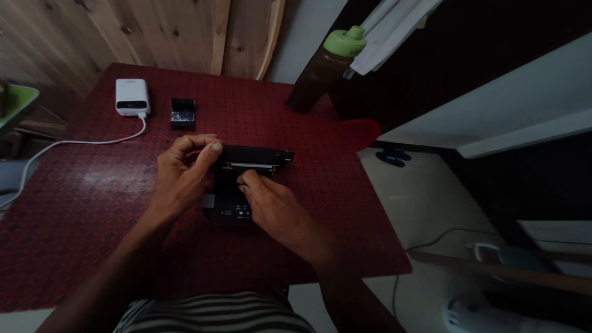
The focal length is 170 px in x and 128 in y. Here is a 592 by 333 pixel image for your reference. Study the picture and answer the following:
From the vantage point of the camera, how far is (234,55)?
1.733 feet

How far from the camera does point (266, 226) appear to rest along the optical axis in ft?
0.660

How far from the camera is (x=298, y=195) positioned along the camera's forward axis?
40.1cm

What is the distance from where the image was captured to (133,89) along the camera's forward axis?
29.9 cm

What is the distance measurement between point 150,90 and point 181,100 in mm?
108

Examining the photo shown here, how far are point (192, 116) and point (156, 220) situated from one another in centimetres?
35.8

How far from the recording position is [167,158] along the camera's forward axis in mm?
156

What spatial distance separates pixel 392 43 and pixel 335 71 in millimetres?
399

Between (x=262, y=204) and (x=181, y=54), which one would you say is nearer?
(x=262, y=204)

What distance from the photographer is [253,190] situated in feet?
0.660

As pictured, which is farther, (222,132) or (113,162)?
(222,132)

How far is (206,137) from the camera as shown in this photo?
196 mm

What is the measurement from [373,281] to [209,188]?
1.421 meters

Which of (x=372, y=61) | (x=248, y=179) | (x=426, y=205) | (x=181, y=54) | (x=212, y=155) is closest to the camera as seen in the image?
(x=212, y=155)

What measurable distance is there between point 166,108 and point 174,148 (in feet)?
1.034

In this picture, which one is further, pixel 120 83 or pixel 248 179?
pixel 120 83

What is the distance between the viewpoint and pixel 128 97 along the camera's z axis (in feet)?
0.935

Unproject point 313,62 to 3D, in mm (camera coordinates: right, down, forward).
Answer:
(37, -329, 425)

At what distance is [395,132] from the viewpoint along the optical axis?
1.660 m

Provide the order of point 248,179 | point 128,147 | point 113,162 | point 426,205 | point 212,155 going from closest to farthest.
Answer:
point 212,155
point 248,179
point 113,162
point 128,147
point 426,205

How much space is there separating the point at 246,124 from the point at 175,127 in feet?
0.602

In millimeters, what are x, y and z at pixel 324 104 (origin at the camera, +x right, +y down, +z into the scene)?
(89, -277, 621)

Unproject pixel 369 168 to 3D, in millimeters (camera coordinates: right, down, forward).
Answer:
(610, 24, 1790)
